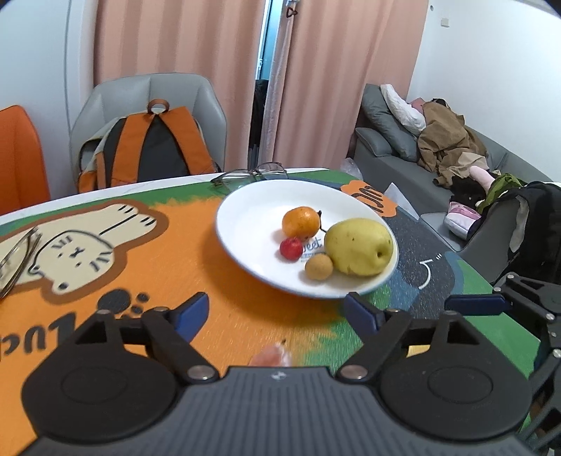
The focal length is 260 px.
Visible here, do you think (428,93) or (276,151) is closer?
(276,151)

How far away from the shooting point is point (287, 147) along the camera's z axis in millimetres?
1701

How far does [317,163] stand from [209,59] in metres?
1.113

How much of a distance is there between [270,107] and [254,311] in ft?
4.926

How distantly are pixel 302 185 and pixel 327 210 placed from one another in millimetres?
50

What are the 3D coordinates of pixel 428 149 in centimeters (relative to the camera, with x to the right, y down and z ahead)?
(115.0, -63.8, 166.2)

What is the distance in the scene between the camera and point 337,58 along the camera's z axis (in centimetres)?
142.3

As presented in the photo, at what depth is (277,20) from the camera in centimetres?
114.9

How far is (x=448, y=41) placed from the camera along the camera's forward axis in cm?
151.3

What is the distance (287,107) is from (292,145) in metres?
0.283

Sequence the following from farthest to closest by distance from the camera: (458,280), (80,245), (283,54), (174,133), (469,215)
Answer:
(283,54), (469,215), (174,133), (458,280), (80,245)

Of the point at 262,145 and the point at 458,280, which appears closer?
the point at 458,280

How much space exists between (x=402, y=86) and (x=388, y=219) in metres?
2.272

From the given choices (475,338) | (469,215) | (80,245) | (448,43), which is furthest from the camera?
(448,43)

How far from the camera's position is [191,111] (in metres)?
0.652

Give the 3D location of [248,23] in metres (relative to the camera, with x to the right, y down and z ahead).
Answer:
(-0.157, -1.139, 1.062)

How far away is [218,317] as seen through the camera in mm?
214

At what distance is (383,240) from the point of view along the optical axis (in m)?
0.232

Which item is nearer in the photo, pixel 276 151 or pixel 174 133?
pixel 174 133

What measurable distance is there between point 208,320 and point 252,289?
2.15 inches

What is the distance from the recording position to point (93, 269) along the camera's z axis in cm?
22.5

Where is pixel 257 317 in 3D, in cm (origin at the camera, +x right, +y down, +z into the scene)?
(-1.7, 7.3, 22.2)

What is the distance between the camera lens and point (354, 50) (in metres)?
1.440
